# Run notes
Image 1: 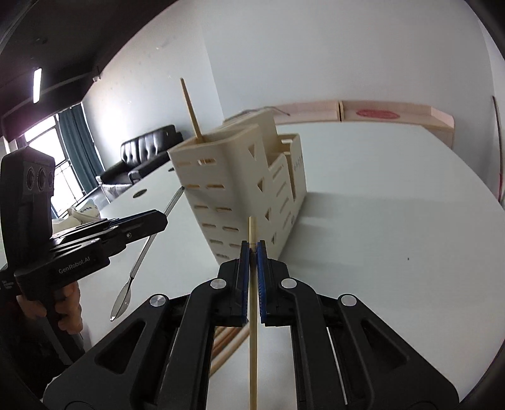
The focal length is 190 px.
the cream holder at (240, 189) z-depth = 6.3 in
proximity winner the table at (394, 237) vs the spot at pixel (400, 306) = the spot at pixel (400, 306)
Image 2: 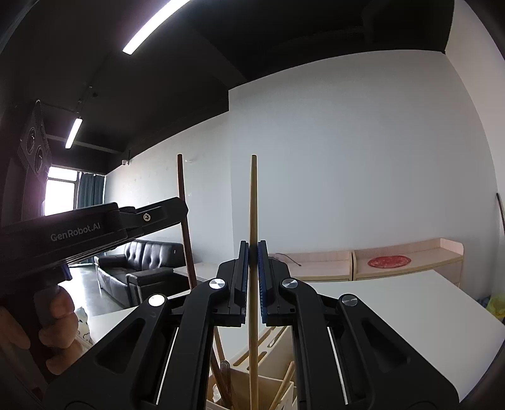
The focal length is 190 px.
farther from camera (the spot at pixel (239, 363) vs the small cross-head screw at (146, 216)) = the spot at pixel (239, 363)
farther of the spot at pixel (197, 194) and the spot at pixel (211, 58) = the spot at pixel (197, 194)
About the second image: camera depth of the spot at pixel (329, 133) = 53.0 in
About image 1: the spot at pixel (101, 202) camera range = 113.1 in
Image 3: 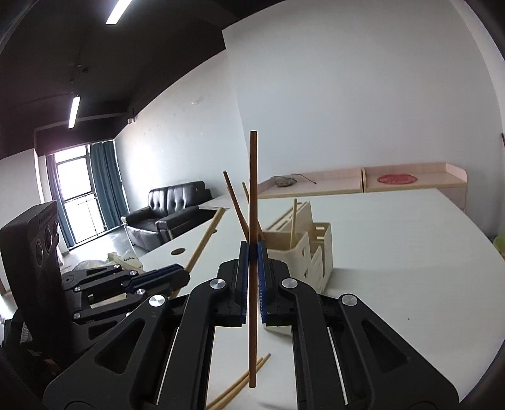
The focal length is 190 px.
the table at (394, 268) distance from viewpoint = 12.3 in
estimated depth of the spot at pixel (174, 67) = 85.8 in
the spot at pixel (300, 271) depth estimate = 8.4 in
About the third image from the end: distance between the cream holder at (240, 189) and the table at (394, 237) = 8.5 in
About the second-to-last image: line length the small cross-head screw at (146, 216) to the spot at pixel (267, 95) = 72.6 in
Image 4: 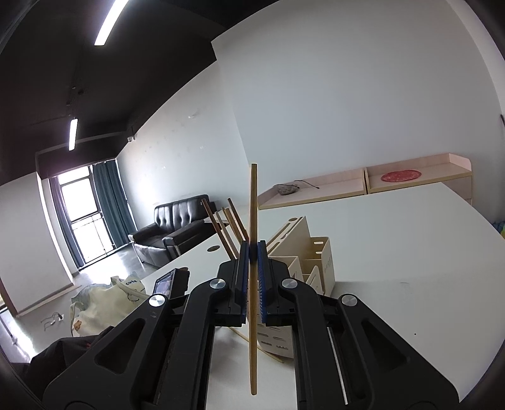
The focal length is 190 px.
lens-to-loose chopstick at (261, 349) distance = 9.8 in
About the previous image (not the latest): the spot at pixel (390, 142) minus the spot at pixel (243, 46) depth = -14.2 in
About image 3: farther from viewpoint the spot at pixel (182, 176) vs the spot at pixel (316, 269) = the spot at pixel (182, 176)
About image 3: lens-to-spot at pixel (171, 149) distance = 105.2 in
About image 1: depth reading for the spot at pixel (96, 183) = 141.5 in
